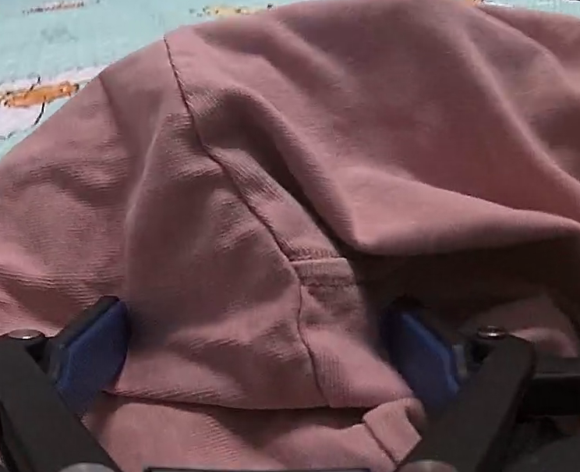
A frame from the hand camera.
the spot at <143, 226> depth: 133 millimeters
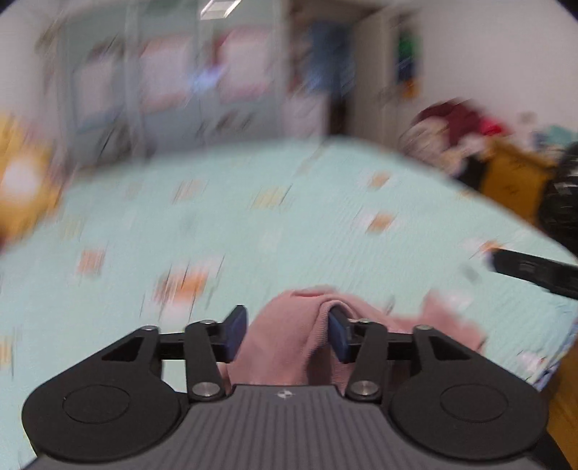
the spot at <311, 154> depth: 1396 millimeters
